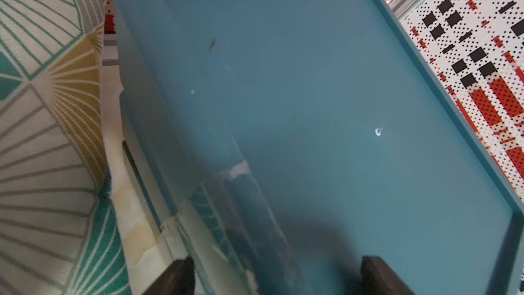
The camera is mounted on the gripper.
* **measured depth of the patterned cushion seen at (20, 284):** 11.5 cm
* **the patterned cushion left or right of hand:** left
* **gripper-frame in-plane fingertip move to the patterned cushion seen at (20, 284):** left: 11.6 cm / down: 2.4 cm
